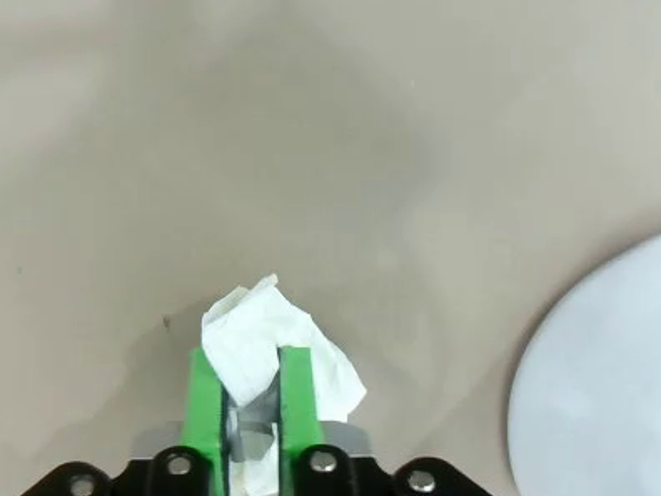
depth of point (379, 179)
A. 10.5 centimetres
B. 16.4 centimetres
B
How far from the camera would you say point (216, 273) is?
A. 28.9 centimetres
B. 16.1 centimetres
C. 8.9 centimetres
B
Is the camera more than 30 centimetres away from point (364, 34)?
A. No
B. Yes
A
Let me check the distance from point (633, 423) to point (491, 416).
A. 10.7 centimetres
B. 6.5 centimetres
B
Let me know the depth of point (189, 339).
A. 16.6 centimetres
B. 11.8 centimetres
A
